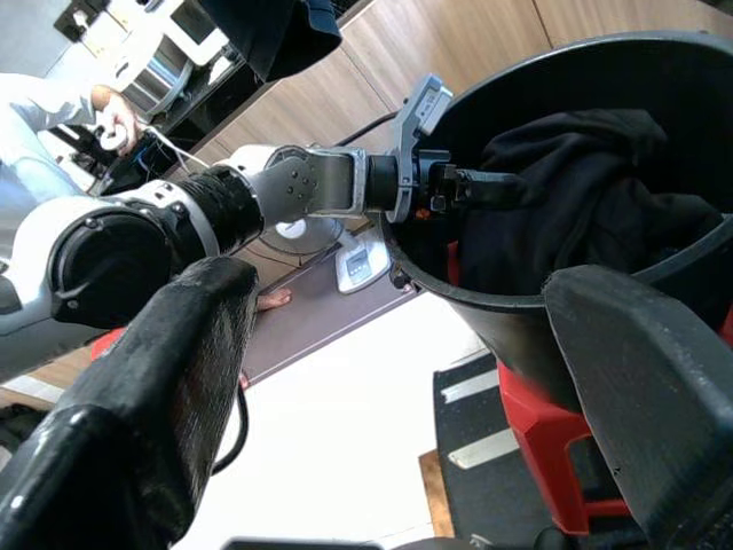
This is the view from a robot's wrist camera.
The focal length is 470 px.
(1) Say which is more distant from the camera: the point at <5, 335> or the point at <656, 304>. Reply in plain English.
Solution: The point at <5, 335> is further away.
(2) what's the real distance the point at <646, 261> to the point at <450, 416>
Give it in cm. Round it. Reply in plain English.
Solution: That's roughly 70 cm.
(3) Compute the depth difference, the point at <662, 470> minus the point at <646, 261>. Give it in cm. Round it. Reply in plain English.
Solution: -32 cm, approximately.
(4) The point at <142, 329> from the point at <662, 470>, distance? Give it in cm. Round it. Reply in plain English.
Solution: approx 8 cm
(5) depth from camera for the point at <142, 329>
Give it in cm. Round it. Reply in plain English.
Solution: Its depth is about 7 cm.
